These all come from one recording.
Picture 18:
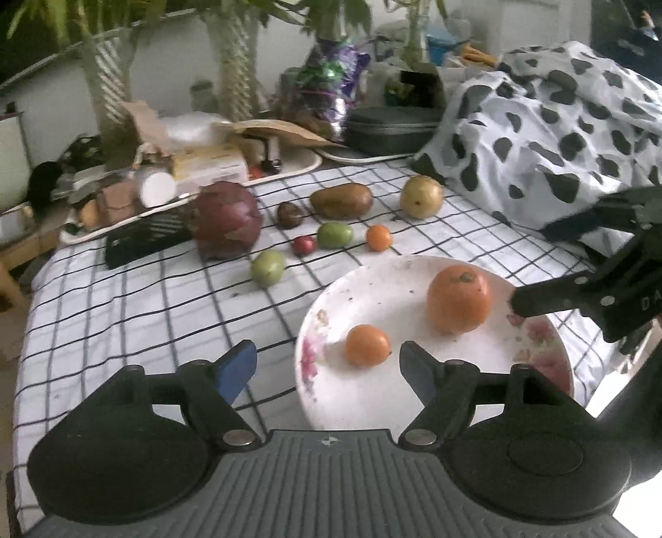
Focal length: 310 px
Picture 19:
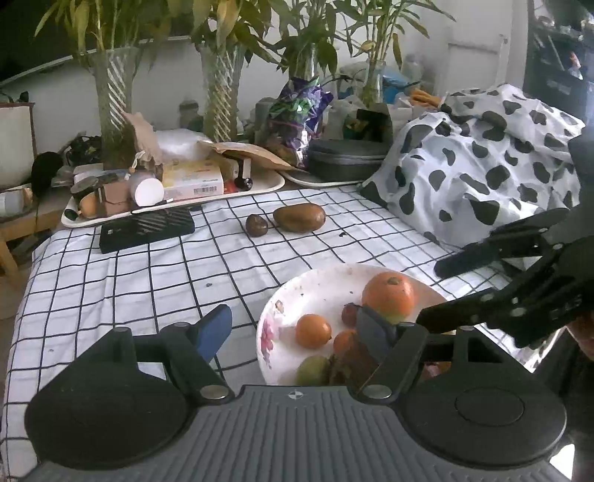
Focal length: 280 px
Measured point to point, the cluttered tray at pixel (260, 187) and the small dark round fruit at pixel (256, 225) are 6.3 inches apart.
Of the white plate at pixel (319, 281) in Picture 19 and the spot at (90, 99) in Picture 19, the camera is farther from the spot at (90, 99) in Picture 19.
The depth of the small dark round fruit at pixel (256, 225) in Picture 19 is 14.8 inches.
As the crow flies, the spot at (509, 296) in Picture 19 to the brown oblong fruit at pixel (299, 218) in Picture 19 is 12.0 inches.
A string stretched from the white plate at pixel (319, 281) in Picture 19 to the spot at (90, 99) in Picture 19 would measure 41.7 inches.
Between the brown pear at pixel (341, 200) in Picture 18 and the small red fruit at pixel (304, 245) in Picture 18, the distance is 3.1 inches.
